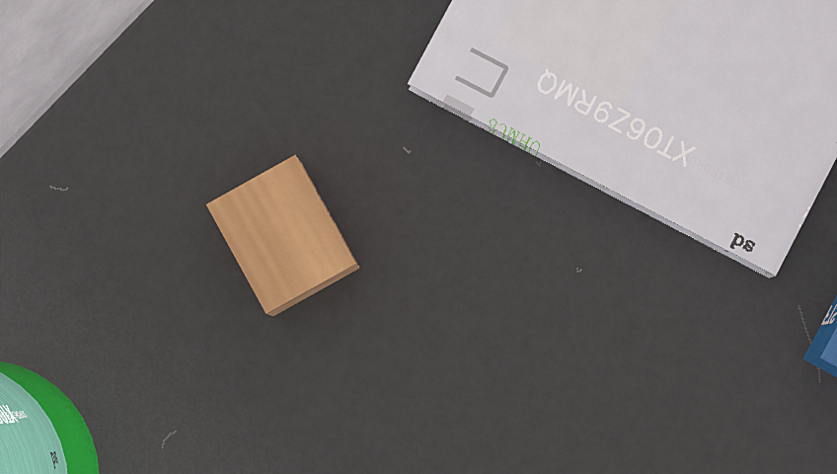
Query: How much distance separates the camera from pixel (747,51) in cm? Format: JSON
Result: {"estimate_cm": 49.6}
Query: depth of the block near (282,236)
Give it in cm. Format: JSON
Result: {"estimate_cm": 48.6}
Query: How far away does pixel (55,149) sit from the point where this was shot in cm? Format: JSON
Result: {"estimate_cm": 51.0}
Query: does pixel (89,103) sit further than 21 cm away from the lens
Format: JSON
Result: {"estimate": true}
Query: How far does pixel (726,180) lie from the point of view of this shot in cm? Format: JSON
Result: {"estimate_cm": 49.2}
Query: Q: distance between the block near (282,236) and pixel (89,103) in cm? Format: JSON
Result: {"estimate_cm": 8.1}
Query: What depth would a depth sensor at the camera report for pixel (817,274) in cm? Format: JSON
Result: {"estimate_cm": 50.1}
